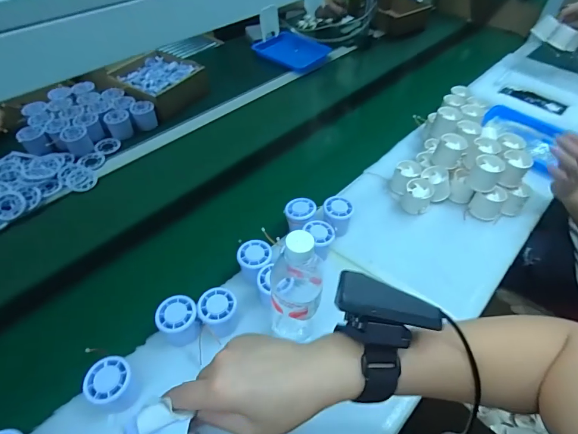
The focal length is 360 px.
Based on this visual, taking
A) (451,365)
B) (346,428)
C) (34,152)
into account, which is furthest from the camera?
(34,152)

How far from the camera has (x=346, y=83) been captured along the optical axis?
1.341 m

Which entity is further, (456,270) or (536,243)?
(536,243)

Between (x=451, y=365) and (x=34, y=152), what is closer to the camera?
(x=451, y=365)

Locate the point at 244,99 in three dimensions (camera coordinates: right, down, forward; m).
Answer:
(-0.135, -0.355, 1.078)

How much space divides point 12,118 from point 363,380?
1.018 m

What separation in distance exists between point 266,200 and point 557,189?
0.677m

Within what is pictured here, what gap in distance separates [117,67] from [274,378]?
106.0 centimetres

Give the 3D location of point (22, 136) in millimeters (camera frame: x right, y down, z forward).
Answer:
(-607, -184, 811)

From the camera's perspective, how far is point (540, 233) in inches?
35.56

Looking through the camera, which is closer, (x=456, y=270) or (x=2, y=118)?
(x=456, y=270)

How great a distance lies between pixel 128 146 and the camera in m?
0.873

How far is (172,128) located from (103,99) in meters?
0.186

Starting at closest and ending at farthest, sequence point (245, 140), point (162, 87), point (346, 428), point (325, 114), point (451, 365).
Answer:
1. point (451, 365)
2. point (346, 428)
3. point (162, 87)
4. point (245, 140)
5. point (325, 114)

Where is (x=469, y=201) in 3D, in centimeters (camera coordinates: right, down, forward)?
(37.2, -3.1, 73.1)

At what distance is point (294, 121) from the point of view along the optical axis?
1.258 meters

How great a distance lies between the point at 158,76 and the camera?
1.006 metres

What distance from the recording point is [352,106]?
55.54 inches

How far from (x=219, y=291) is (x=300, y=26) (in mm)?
1151

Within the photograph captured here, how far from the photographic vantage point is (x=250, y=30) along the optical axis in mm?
1242

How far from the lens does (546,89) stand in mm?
1003

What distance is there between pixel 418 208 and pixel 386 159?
16.6 centimetres

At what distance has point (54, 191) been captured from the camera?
0.754 metres
